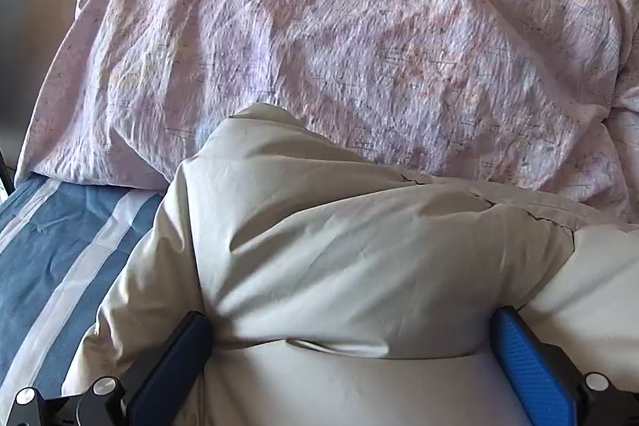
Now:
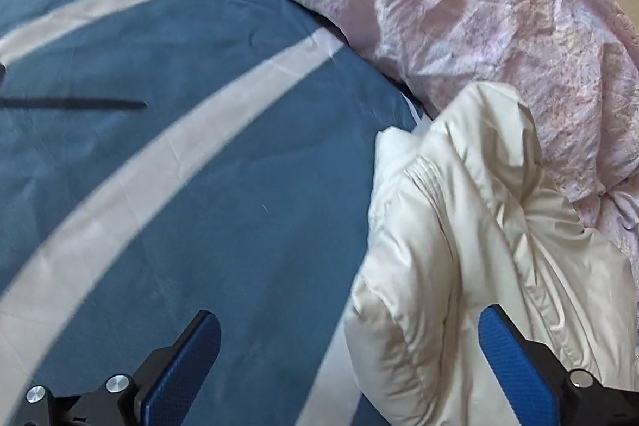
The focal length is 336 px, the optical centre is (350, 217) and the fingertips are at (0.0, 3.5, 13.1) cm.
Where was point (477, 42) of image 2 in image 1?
[237, 84]
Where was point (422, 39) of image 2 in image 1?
[180, 139]
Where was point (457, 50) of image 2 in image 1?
[222, 115]
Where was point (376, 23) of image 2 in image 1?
[142, 159]
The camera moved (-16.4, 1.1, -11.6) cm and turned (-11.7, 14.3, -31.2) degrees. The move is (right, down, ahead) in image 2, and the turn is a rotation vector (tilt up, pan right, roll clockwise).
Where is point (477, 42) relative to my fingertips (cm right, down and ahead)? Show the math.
Match in image 1: (237, 84)
Lens distortion: too large to triangulate
Depth by eye ≈ 26.3 cm
Right of the camera ≈ 11.6 cm
Down from the camera ≈ -16.1 cm
From the fingertips = (right, down, depth) − fingertips = (11.6, -16.1, 26.3) − (0.0, 3.5, 13.1) = (11.6, -19.6, 13.2) cm
Between the fingers? no
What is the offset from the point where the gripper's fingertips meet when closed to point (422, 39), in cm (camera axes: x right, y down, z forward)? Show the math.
Match in image 1: (180, 139)
Lens distortion: too large to triangulate
Depth by eye ≈ 26.4 cm
Right of the camera ≈ 6.4 cm
Down from the camera ≈ -15.9 cm
From the fingertips = (right, down, depth) − fingertips = (6.4, -15.9, 26.4) − (0.0, 3.5, 13.1) = (6.4, -19.4, 13.3) cm
Between the fingers? no
